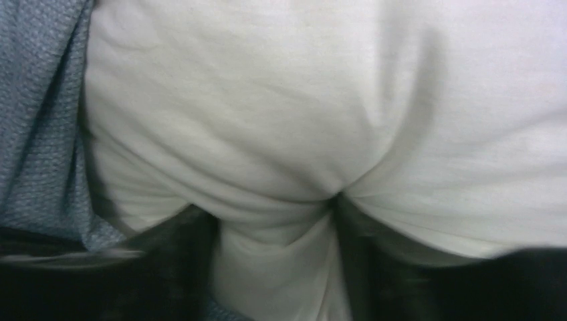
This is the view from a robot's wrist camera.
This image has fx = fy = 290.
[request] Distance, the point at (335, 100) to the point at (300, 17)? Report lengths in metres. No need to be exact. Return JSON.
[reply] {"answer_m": 0.03}
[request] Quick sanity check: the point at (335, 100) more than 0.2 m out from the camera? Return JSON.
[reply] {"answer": false}
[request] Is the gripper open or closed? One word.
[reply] Open
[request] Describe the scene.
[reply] A close-up shows white fabric filling most of the view, with folds gathering toward a pinched spot near the bottom. Blue-grey textured fabric lies along the left side. Blurry dark gripper fingers are at the bottom edge.
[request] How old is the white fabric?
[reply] The photo can't show how old the white fabric is.
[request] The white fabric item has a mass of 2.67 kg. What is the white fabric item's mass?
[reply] The white fabric item's mass is 2.67 kg.
